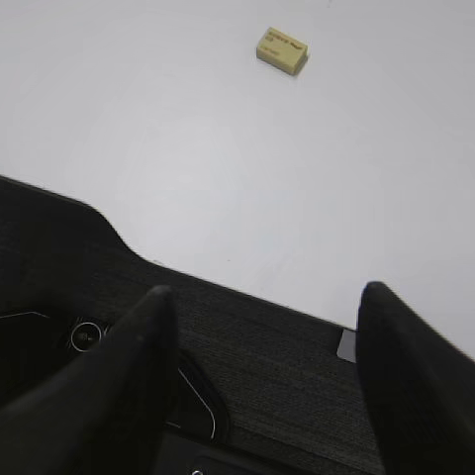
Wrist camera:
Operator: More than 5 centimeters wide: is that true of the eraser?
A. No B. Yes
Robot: A.
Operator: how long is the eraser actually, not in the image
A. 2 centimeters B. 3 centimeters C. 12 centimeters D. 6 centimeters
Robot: B.
